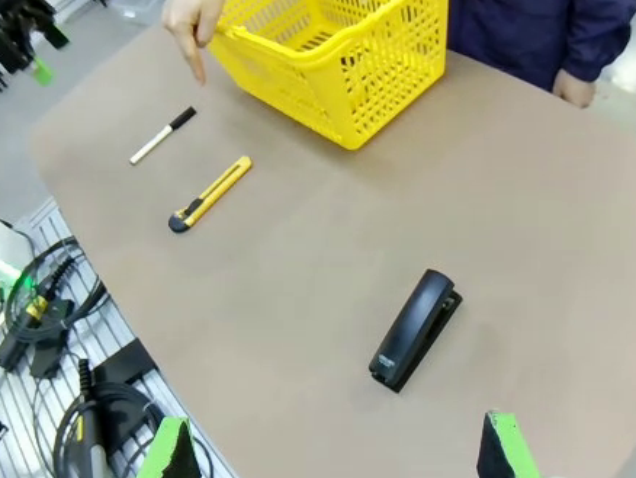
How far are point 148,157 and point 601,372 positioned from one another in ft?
2.34

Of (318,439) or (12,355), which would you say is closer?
(318,439)

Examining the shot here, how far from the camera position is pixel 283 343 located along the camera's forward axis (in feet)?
1.84

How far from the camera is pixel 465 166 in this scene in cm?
61.8

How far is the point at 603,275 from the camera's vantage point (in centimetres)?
48.9

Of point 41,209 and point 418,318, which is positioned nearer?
point 418,318

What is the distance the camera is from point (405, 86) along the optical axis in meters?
0.66

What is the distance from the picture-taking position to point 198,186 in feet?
2.43

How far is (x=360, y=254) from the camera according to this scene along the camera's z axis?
1.949ft

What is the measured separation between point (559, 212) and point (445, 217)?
13.2 centimetres

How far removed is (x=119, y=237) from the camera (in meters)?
0.74

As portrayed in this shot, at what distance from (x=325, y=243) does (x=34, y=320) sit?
61.5 cm

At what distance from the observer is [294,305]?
0.58 metres

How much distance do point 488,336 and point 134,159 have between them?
24.24 inches

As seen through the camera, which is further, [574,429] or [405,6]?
[405,6]

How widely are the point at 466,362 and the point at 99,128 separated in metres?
0.78

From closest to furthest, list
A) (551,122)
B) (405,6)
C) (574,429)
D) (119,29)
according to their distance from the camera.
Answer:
(574,429), (405,6), (551,122), (119,29)

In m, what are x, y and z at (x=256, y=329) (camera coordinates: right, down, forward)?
(-0.069, 0.101, 0.582)

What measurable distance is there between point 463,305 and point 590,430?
18.1 cm

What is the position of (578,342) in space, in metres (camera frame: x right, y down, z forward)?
(0.253, 0.098, 0.462)

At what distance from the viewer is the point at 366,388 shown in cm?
50.4

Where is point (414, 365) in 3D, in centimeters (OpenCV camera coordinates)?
(9.3, 12.2, 49.3)

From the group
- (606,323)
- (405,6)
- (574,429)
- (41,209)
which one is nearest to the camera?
(574,429)
